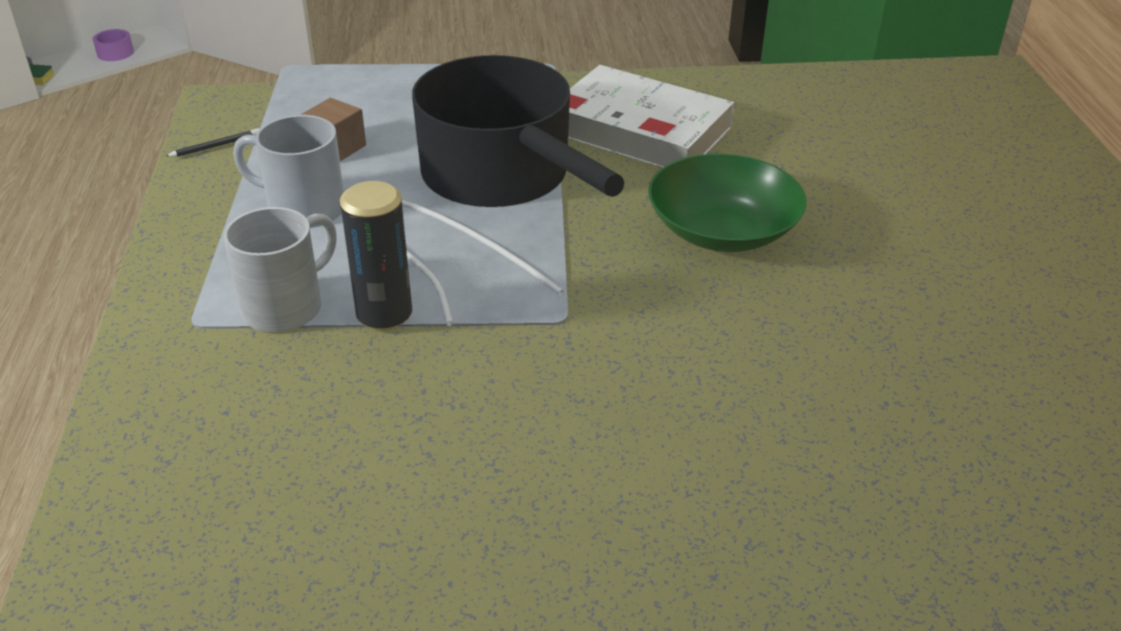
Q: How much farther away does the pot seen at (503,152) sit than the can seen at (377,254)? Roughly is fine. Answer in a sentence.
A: It's 0.18 meters deeper.
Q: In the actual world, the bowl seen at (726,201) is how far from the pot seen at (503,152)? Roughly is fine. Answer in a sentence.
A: It's about 0.25 meters.
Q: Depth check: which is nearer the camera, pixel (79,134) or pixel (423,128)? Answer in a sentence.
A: Pretty sure it's pixel (423,128).
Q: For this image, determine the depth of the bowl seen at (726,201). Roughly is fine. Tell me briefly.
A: 1.20 meters from the camera.
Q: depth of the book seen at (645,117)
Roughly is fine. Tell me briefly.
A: 1.27 meters or so.
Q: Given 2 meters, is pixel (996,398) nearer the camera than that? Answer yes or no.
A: Yes.
